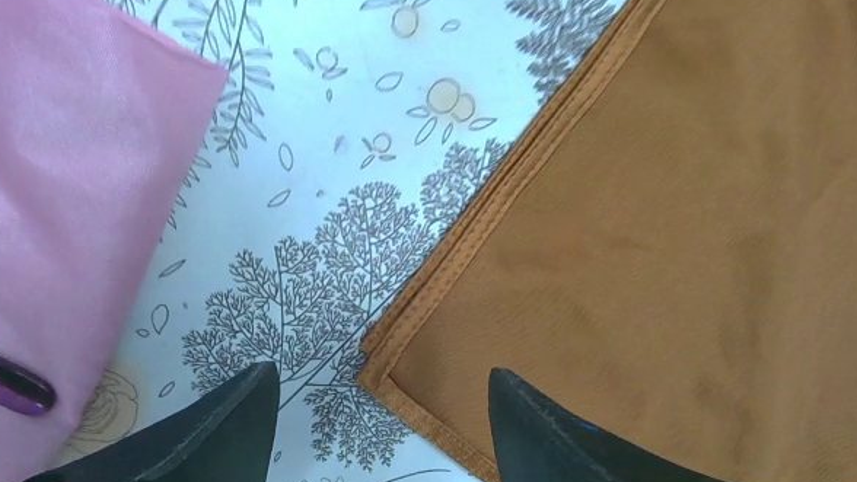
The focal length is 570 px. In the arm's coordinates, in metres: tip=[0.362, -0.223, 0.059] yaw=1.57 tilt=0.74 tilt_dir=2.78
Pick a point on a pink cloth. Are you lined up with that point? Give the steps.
Pink cloth: pixel (72, 114)
Spot straight below the gripper: (345, 342)
Gap right in the image ≈ -0.068 m
Gap up in the image ≈ 0.065 m
Image right, in the arm's axes = (cos(yaw), sin(yaw)) = (cos(1.57), sin(1.57)) = (0.001, 1.000)
Image up, in the arm's axes = (-sin(yaw), cos(yaw)) = (-1.000, 0.001)
Move = gap right · image right + gap up · image up = -0.068 · (0.001, 1.000) + 0.065 · (-1.000, 0.001) = (-0.065, -0.068) m
New position = tip + move = (0.362, -0.223) + (-0.065, -0.068) = (0.297, -0.291) m
Distance to move = √((-0.065)² + (-0.068)²) = 0.094 m
Lined up (within 0.02 m)? 0.094 ≥ 0.02, so no
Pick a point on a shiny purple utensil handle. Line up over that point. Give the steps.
Shiny purple utensil handle: pixel (13, 388)
Spot straight below the gripper: (345, 342)
Gap right in the image ≈ -0.094 m
Gap up in the image ≈ -0.005 m
Image right, in the arm's axes = (cos(yaw), sin(yaw)) = (cos(1.57), sin(1.57)) = (0.001, 1.000)
Image up, in the arm's axes = (-sin(yaw), cos(yaw)) = (-1.000, 0.001)
Move = gap right · image right + gap up · image up = -0.094 · (0.001, 1.000) + (-0.005) · (-1.000, 0.001) = (0.005, -0.094) m
New position = tip + move = (0.362, -0.223) + (0.005, -0.094) = (0.367, -0.317) m
Distance to move = √(0.005² + (-0.094)²) = 0.094 m
Already lined up (within 0.02 m)? 0.094 ≥ 0.02, so no
